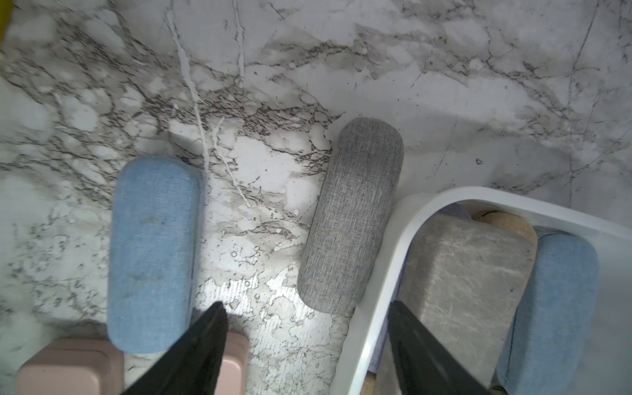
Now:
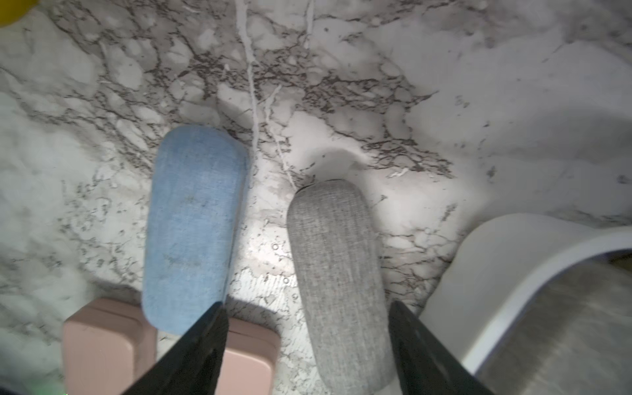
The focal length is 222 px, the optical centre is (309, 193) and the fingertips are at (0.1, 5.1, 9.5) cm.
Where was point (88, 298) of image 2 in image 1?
[43, 343]
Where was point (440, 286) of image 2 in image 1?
[374, 268]
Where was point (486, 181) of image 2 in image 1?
[391, 175]
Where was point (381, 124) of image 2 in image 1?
[308, 140]
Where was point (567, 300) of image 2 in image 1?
[433, 243]
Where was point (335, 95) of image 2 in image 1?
[269, 121]
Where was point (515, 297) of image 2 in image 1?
[398, 252]
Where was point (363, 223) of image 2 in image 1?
[306, 221]
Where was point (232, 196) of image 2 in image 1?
[188, 212]
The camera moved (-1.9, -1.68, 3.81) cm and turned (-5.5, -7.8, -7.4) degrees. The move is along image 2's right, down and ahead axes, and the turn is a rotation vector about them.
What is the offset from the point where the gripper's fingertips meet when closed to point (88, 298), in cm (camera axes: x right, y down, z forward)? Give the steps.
Match in image 1: (43, 343)
Lens distortion: small, but non-square pixels can throw off triangulation
Depth: about 21.1 cm
Right of the camera: about -21.1 cm
Down from the camera: about 9.4 cm
Offset = (right, down, depth) - fingertips = (-21.1, 9.4, 21.1) - (0.1, 5.1, 9.5) = (-21.2, 4.3, 11.6) cm
If I closed now, would that point be between the fingertips? no
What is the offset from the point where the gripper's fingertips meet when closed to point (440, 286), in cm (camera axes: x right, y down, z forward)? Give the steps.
Match in image 1: (374, 268)
Lens distortion: small
Without the rotation = (374, 268) rotated by (5.5, 7.8, 7.4) degrees = (397, 258)
Parallax in x = 397 - 440 = -43 px
Pixels from centre = 397 - 309 = 88 px
Depth = (focal length * move right - pixels from centre * move ahead) / parallax = (222 * (-1.9) - 88 * 3.81) / (-43) = (-421.8 - 335.28) / (-43) = -757.08 / (-43) = 17.6 cm
Right of the camera: about 10.5 cm
Down from the camera: about 6.9 cm
Offset = (right, down, depth) - fingertips = (10.5, 6.9, 17.6) - (0.1, 5.1, 9.5) = (10.4, 1.8, 8.1) cm
If I closed now, would that point be between the fingertips? no
